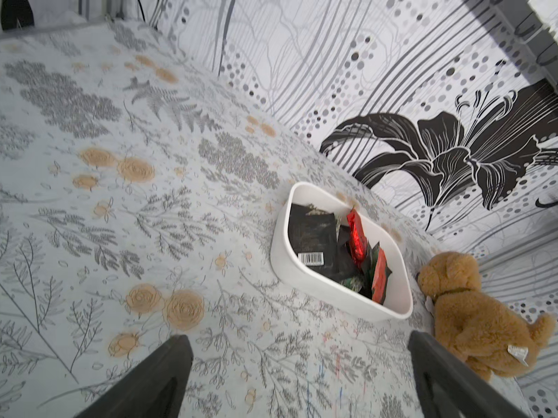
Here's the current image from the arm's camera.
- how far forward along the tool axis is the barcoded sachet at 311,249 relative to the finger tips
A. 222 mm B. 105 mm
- A
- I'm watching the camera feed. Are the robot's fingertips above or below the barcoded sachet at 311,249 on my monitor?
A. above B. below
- B
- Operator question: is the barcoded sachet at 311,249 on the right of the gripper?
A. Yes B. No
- A
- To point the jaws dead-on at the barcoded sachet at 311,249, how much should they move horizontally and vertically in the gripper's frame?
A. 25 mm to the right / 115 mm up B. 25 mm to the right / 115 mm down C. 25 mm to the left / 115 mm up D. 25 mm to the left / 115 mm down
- B
